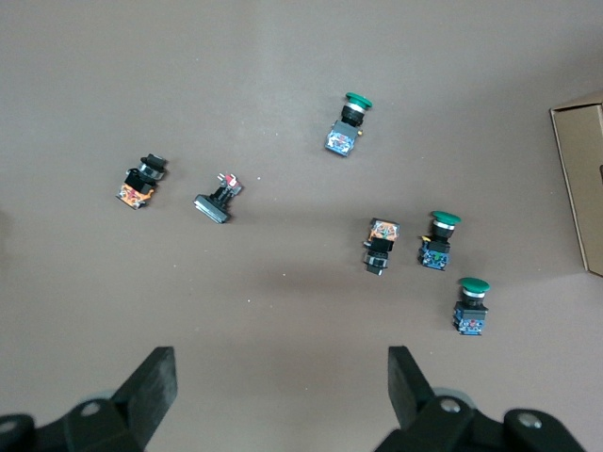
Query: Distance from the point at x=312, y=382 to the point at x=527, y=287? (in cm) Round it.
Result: 35 centimeters
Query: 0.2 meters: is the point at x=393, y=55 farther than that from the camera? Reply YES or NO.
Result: YES
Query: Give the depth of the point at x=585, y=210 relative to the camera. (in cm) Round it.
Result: 49 centimeters
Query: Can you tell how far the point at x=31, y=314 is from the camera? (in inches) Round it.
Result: 22 inches
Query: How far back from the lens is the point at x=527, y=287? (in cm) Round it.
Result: 54 centimeters
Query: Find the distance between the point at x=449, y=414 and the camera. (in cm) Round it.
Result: 10 centimeters
